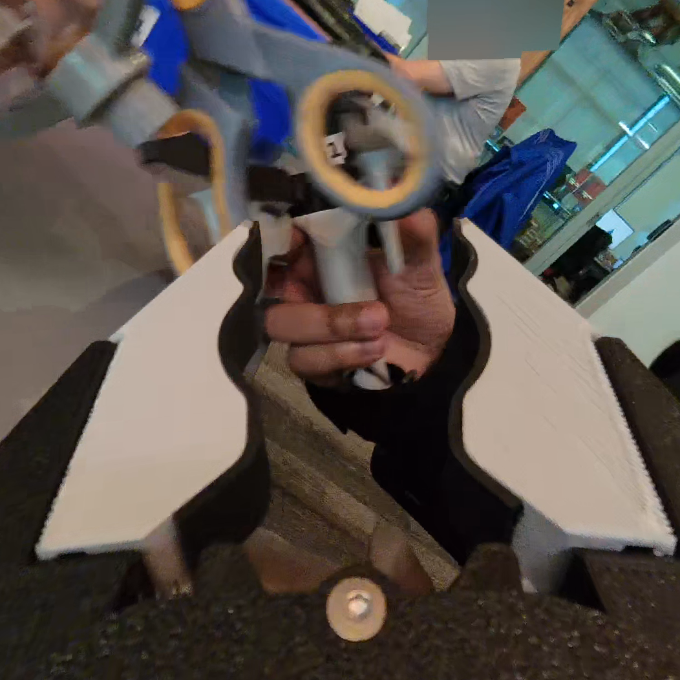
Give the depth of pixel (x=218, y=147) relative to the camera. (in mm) 170 millimetres
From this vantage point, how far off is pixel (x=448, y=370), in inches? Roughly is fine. 12 inches
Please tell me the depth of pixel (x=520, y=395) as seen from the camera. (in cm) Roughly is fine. 8 centimetres
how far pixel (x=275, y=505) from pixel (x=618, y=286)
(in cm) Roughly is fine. 306 centimetres
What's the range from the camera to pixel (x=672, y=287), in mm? 2712 millimetres
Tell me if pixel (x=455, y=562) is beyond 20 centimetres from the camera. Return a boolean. True
